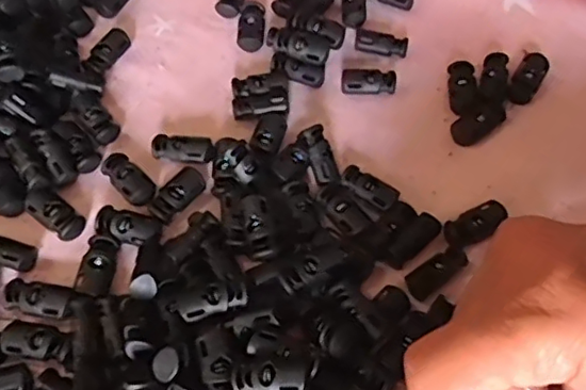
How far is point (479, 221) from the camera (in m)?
0.276
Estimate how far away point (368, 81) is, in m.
0.315
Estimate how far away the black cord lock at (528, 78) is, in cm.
31.6
